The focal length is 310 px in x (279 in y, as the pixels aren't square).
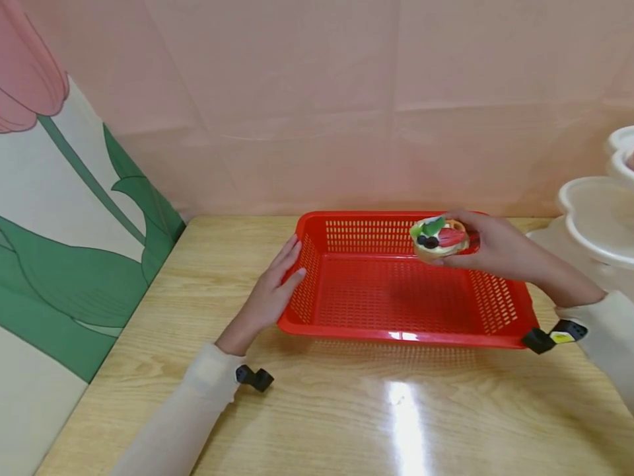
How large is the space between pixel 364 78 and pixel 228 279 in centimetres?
46.7

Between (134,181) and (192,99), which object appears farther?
(134,181)

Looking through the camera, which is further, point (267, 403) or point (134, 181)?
point (134, 181)

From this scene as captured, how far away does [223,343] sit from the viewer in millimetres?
414

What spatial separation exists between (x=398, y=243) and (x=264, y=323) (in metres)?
0.33

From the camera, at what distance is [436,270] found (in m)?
0.60

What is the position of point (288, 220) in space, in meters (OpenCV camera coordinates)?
(-0.069, -0.047, 0.758)

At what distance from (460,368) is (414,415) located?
10.5 cm

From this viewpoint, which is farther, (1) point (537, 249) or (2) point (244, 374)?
(2) point (244, 374)

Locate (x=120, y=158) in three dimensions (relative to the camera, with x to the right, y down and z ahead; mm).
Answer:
(-362, -163, 580)

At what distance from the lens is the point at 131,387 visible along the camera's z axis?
1.636 ft

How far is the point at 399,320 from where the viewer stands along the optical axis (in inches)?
20.69

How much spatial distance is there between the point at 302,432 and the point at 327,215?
1.244 feet

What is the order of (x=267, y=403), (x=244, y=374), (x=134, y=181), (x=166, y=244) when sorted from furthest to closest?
(x=166, y=244) → (x=134, y=181) → (x=267, y=403) → (x=244, y=374)

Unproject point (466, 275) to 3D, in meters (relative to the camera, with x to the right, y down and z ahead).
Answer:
(0.279, 0.077, 0.582)

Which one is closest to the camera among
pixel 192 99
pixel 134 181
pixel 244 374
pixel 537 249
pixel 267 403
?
pixel 537 249

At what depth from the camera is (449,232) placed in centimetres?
41.0

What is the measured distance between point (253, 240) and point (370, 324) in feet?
1.10

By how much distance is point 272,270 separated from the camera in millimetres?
474

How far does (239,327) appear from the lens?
41.8 cm

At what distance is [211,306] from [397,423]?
37.9 cm

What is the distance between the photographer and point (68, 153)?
1.573ft

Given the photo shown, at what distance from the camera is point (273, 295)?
0.44 meters
